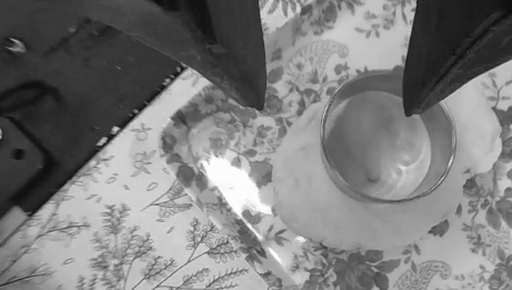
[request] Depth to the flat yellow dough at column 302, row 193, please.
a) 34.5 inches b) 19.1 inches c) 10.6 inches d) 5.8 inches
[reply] c
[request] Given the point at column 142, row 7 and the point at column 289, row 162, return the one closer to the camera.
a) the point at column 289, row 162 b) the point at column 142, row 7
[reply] b
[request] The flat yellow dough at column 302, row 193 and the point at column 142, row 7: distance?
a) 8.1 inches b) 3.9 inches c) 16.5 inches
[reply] a
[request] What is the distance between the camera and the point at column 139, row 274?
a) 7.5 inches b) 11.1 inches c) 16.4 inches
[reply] b
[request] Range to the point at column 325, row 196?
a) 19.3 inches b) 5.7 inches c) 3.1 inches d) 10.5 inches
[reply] d
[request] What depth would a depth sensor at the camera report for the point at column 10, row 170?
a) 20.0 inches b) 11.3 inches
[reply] b
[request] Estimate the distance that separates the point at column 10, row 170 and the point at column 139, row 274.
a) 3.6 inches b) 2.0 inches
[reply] a
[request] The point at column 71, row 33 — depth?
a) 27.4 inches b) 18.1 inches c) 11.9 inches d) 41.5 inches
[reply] c
